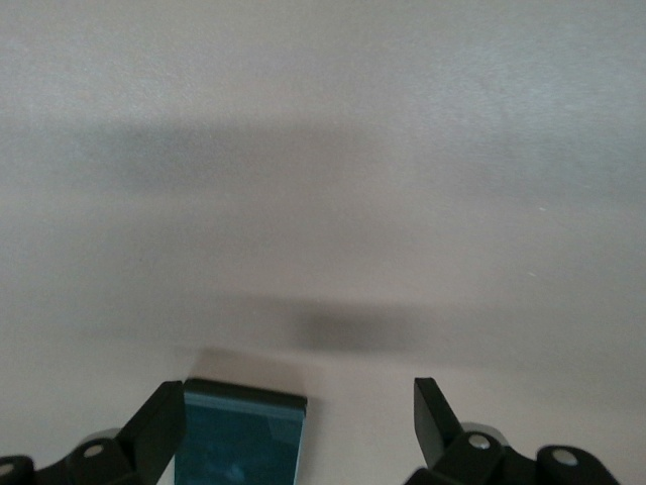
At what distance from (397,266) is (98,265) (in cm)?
15.8

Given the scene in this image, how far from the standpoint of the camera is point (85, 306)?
215 mm

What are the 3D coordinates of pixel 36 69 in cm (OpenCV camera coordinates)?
(-13.5, -8.2, 18.2)

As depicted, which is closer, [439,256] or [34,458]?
[439,256]

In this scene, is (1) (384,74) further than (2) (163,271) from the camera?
No

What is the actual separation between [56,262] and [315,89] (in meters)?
0.165

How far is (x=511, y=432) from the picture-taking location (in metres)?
0.220

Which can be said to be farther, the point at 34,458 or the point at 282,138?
the point at 34,458

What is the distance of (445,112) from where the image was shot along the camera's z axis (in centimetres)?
17.5

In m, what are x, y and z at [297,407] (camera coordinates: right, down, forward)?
(-0.016, 0.090, 0.214)

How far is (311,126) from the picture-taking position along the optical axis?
0.594ft

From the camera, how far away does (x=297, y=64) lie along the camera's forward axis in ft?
0.571

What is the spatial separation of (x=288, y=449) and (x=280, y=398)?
0.027m

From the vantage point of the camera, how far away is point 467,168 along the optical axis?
0.182m

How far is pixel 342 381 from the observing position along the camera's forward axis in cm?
21.8

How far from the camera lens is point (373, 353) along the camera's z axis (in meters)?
0.211

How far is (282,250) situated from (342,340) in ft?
0.194

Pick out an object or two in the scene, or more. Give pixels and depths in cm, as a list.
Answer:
- phone [242, 434]: 21.3 cm
